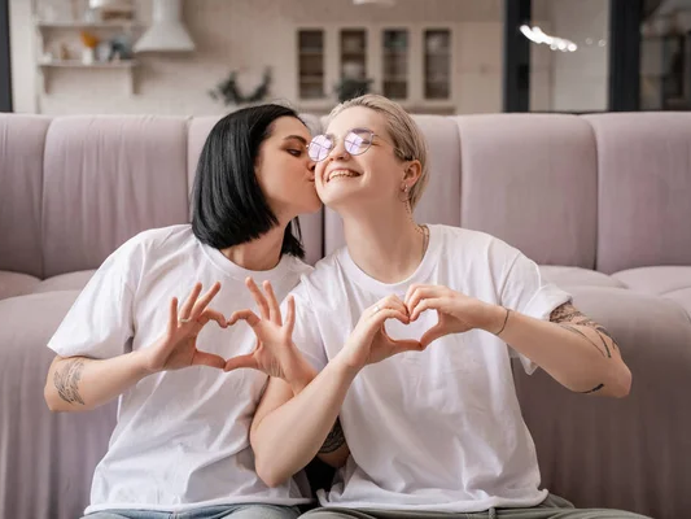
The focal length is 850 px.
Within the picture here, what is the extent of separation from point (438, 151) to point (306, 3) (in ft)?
19.3

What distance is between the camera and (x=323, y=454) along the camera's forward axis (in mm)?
1472

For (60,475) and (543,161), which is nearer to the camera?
(60,475)

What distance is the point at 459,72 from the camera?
314 inches

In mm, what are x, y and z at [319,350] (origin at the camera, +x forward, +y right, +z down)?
(1408, -43, 151)

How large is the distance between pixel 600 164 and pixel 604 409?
98cm

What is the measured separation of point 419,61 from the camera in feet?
26.1

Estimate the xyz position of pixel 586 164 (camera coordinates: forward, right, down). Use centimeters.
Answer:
(249, 70, -28)

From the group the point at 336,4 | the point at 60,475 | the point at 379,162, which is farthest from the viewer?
the point at 336,4

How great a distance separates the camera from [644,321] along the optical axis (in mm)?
1762

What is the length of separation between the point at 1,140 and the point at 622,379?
1832 mm

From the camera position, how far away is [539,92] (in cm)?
695

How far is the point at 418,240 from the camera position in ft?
4.77

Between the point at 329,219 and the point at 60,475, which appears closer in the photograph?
the point at 60,475

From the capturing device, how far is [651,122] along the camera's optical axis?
255cm

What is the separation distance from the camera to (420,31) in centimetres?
796

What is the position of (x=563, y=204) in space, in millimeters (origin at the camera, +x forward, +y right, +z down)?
(2453, 622, -157)

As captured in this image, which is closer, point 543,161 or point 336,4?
point 543,161

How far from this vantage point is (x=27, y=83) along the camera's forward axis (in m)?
7.65

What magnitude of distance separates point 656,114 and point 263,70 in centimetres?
577

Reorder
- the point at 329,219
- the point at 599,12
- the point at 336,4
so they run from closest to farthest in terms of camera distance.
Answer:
the point at 329,219, the point at 599,12, the point at 336,4

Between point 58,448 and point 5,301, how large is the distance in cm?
39

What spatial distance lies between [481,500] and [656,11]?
4.61 m
